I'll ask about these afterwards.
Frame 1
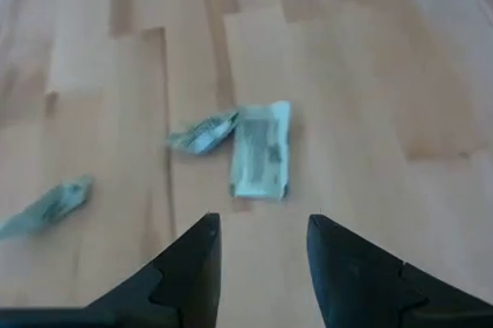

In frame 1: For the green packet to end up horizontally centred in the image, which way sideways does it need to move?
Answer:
right
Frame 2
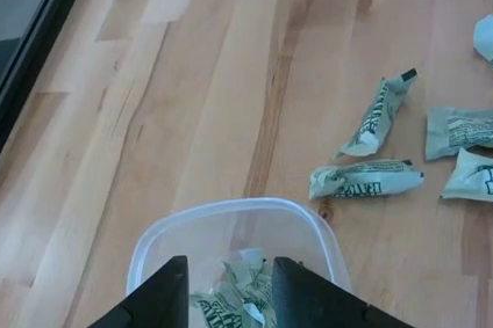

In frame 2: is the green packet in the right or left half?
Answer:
right
